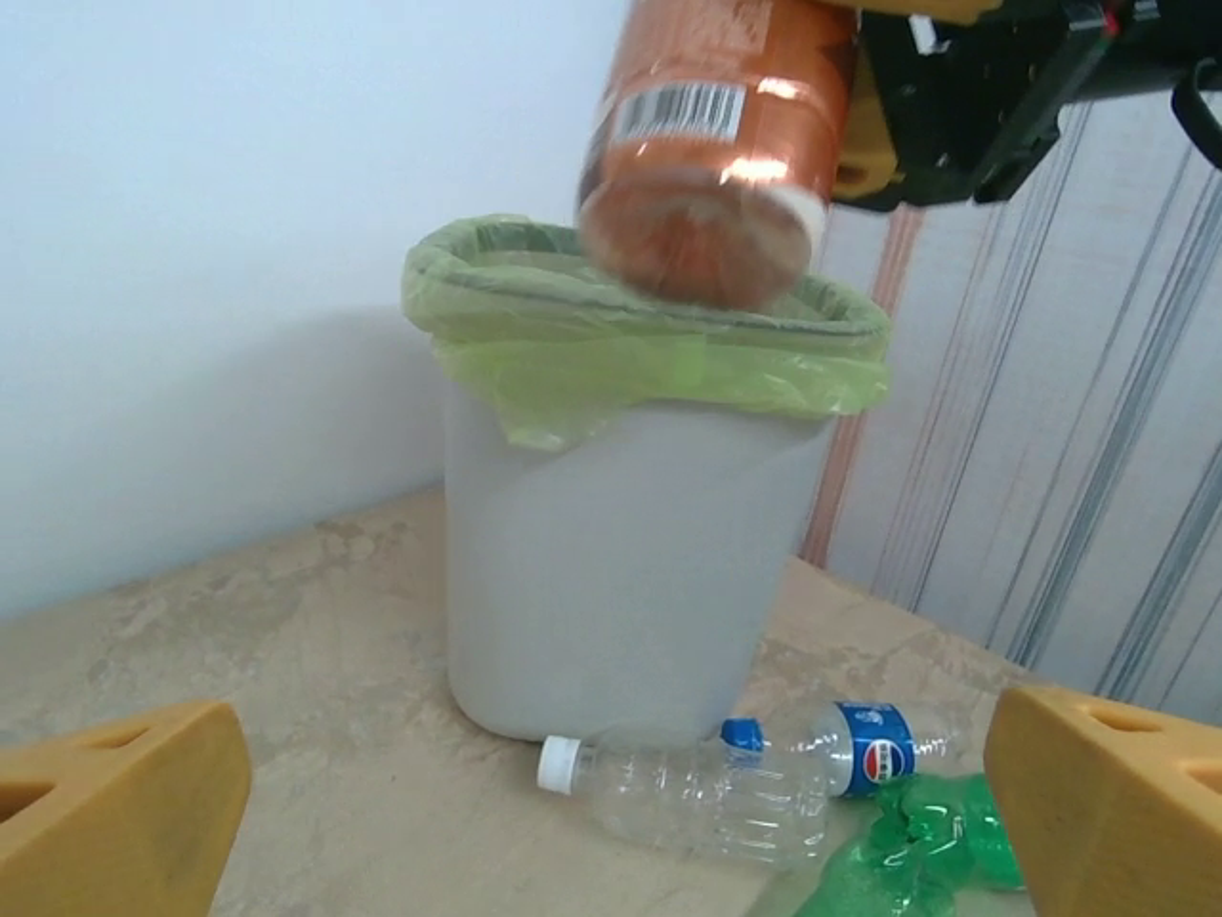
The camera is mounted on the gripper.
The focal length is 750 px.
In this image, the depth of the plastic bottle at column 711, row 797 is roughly 41.1 cm.
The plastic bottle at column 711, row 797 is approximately 5.8 cm in width.
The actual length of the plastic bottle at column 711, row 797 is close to 16.1 cm.
